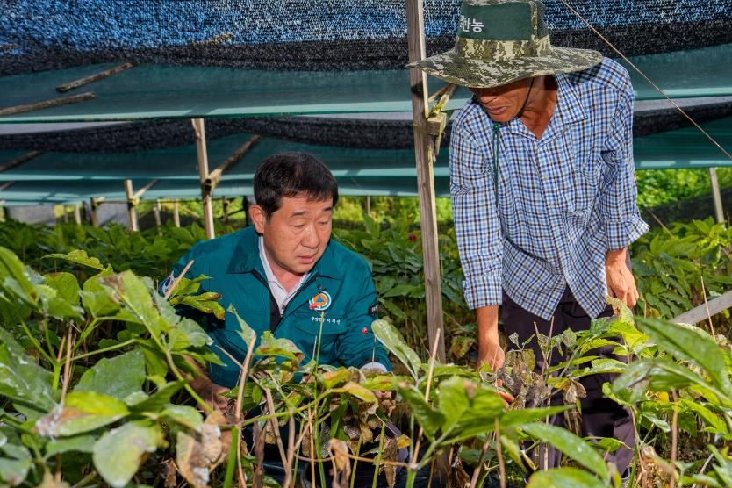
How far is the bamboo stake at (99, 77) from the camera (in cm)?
331.2
